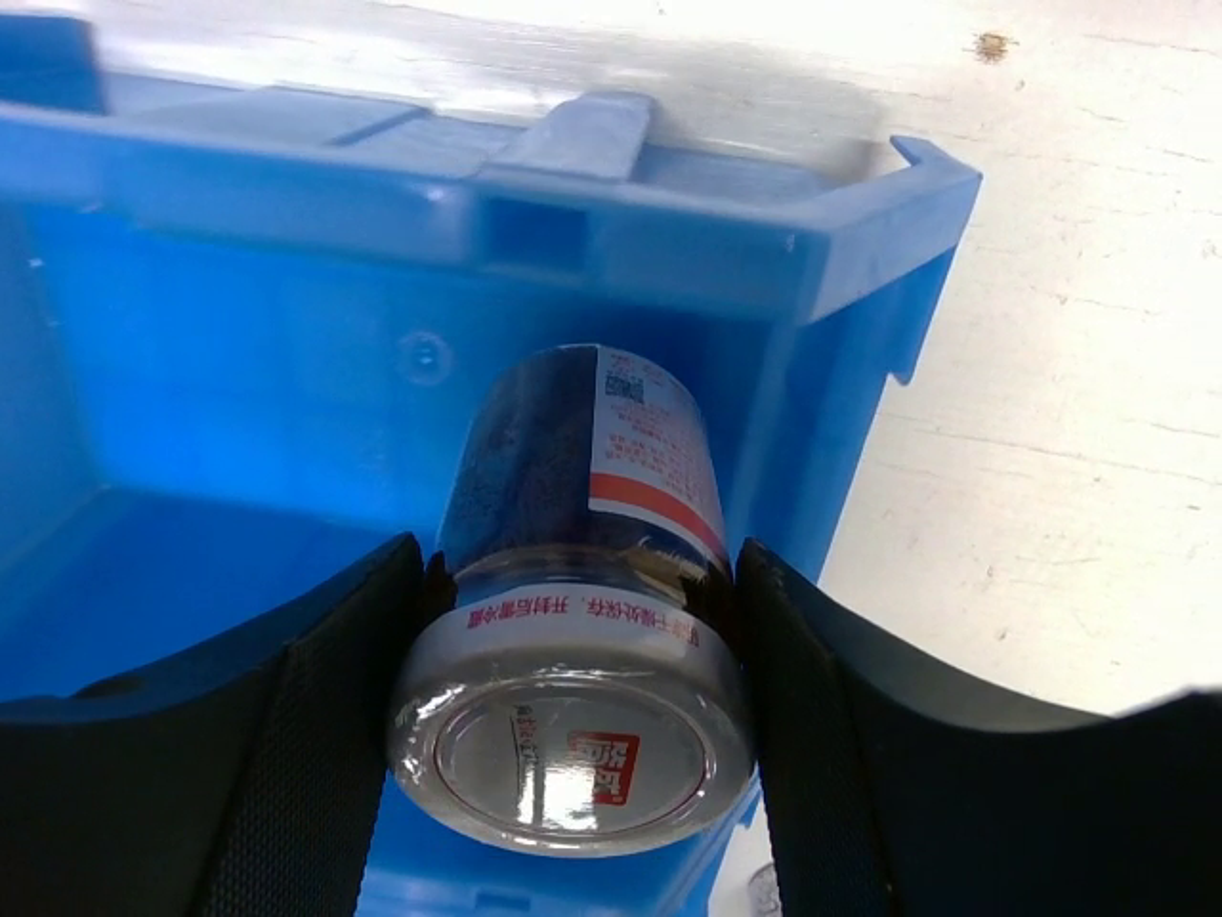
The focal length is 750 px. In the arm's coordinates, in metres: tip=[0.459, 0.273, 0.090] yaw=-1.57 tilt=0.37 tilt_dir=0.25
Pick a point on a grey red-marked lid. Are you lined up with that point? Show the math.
Grey red-marked lid: at (569, 715)
Going straight down, the gripper lands at: (579, 553)
Offset right in the image ≈ 0.005 m
Offset up in the image ≈ 0.006 m (as if seen from straight overhead; perspective puts the point's pixel below the landing spot)
Image right, in the arm's axes = (cos(yaw), sin(yaw)) = (cos(-1.57), sin(-1.57)) = (0.001, -1.000)
Image up, in the arm's axes = (-sin(yaw), cos(yaw)) = (1.000, 0.001)
Move = offset right × image right + offset up × image up = 0.005 × (0.001, -1.000) + 0.006 × (1.000, 0.001) = (0.006, -0.005) m
Goal = tip + move = (0.459, 0.273) + (0.006, -0.005) = (0.465, 0.268) m
Distance to move = √(0.006² + (-0.005)²) = 0.008 m
Lined up (within 0.02 m)? 0.008 < 0.02, so yes
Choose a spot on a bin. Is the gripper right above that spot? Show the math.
Bin: at (270, 291)
Going straight down, the gripper lands at: (579, 553)
Offset right in the image ≈ -0.096 m
Offset up in the image ≈ 0.028 m
Image right, in the arm's axes = (cos(yaw), sin(yaw)) = (cos(-1.57), sin(-1.57)) = (0.001, -1.000)
Image up, in the arm's axes = (-sin(yaw), cos(yaw)) = (1.000, 0.001)
Move = offset right × image right + offset up × image up = -0.096 × (0.001, -1.000) + 0.028 × (1.000, 0.001) = (0.028, 0.096) m
Goal = tip + move = (0.459, 0.273) + (0.028, 0.096) = (0.487, 0.369) m
Distance to move = √(0.028² + 0.096²) = 0.100 m
Lined up (within 0.02 m)? 0.100 ≥ 0.02, so no
